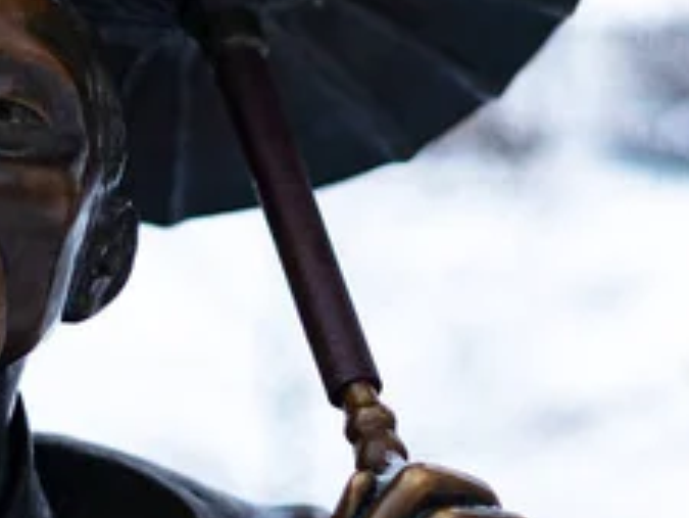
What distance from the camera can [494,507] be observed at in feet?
5.04

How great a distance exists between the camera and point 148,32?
211 cm

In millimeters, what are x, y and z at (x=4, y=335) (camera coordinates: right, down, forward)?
(-306, 68, 1595)

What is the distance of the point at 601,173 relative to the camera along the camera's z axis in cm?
1970

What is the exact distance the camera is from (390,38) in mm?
2255

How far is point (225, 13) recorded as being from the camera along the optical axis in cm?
196

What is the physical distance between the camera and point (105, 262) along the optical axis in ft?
6.04

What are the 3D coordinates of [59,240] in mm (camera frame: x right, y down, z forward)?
(-262, -17, 1626)

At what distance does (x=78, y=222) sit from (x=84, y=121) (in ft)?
0.32

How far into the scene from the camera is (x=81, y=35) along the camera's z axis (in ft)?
5.70

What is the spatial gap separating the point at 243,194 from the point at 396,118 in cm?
23

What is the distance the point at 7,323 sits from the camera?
5.27ft

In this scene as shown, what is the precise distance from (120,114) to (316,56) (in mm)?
507

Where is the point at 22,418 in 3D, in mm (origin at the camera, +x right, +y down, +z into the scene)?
(-328, 162, 1809)

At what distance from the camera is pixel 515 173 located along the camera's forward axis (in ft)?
35.2
